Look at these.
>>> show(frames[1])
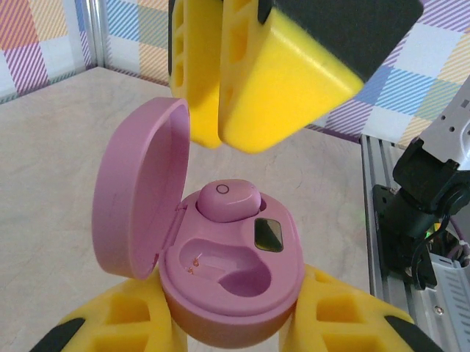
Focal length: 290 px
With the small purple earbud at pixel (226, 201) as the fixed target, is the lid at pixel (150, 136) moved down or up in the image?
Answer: Down
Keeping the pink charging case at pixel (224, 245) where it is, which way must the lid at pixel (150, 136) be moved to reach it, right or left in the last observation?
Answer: Right
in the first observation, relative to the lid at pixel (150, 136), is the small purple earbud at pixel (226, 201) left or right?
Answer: Right
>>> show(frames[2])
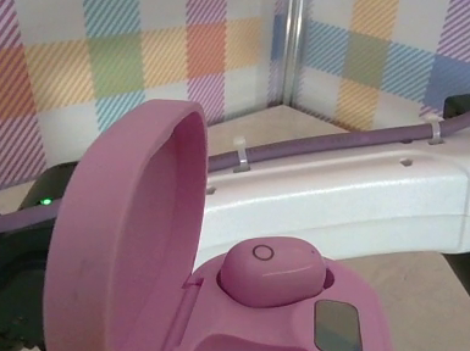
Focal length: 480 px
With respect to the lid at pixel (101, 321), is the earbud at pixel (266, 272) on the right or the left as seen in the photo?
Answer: Right
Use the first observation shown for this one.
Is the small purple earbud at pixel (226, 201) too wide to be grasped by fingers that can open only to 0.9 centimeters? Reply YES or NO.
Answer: YES
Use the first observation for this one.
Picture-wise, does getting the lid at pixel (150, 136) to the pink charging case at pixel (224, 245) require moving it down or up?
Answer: Down
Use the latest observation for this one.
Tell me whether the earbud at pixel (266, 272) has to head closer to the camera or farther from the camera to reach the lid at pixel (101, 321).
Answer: Closer
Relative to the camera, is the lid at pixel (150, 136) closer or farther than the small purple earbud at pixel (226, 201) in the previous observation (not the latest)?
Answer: Closer
